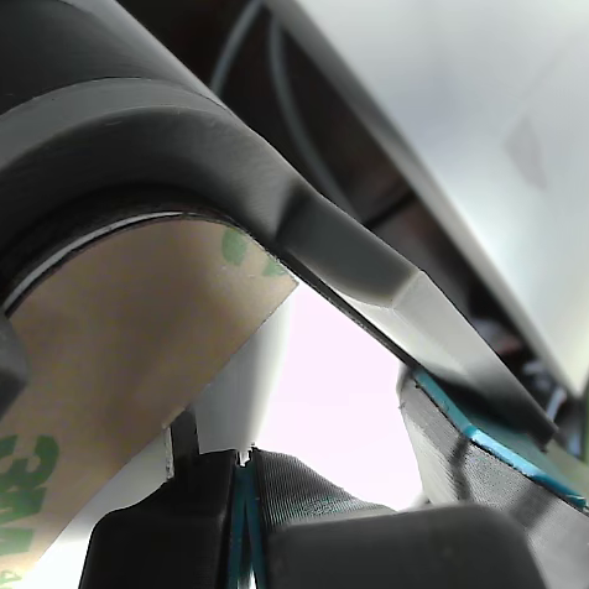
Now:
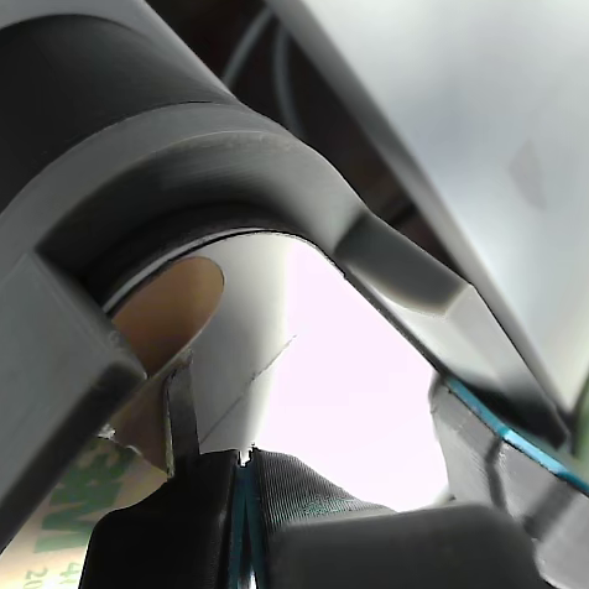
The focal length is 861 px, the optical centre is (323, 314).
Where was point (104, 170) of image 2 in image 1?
[3, 154]
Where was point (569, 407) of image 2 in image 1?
[579, 393]
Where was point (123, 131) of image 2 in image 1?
[27, 112]
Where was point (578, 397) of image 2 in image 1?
[587, 383]
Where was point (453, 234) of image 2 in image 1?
[447, 216]
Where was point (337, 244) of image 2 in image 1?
[276, 228]
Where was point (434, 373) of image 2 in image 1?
[402, 365]
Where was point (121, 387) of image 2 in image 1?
[3, 393]
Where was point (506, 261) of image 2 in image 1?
[505, 244]
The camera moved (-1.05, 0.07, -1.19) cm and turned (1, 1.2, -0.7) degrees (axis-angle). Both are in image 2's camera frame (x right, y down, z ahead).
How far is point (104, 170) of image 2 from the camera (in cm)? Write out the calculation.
Same point in image 1: (3, 154)
Lens distortion: too large to triangulate
Depth ≈ 9.7 cm
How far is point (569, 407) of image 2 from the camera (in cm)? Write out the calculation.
Same point in image 1: (579, 393)
Lens distortion: too large to triangulate
Depth ≈ 54.8 cm
